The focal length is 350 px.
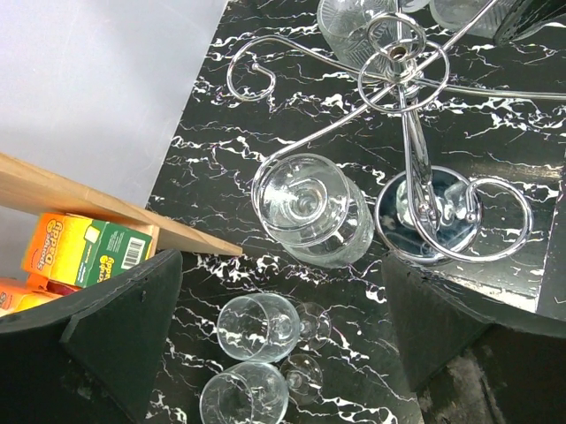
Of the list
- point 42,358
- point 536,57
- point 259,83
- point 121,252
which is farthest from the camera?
point 259,83

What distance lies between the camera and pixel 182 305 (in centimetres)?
63.1

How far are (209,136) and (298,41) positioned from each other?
26.7cm

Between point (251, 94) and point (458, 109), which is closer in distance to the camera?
point (458, 109)

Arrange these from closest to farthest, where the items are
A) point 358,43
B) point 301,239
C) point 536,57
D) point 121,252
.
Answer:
point 301,239 → point 358,43 → point 121,252 → point 536,57

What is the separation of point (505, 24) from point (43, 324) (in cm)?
32.5

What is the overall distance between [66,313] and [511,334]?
9.4cm

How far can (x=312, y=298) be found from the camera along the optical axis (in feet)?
1.75

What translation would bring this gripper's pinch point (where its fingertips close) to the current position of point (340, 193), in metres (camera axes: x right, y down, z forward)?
(0.034, -0.032, 0.049)

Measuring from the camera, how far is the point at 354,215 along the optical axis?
0.21m

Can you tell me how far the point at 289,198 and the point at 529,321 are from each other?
0.481ft

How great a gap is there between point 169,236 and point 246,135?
0.28m

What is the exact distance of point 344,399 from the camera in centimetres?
47.4

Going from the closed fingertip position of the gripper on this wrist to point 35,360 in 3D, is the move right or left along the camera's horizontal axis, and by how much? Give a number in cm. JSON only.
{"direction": "left", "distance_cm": 4.3}

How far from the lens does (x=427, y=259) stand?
46.5 centimetres

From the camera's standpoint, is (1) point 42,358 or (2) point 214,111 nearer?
(1) point 42,358

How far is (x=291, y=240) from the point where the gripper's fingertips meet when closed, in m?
0.06

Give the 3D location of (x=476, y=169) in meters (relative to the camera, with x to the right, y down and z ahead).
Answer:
(0.274, -0.066, 0.488)

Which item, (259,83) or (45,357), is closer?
(45,357)

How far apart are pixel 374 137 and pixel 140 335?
0.53 m

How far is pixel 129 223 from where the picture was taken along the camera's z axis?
16.28 inches

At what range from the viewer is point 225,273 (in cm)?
61.2

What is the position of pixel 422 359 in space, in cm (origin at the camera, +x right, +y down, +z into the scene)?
(4.3, 4.5, 10.6)

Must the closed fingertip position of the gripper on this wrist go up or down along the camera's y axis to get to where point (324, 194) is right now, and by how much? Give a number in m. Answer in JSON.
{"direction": "up", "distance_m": 0.031}

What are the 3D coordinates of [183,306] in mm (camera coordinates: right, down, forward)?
(-185, 167, 630)

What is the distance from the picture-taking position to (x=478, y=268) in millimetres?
452

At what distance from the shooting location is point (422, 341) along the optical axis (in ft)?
0.35
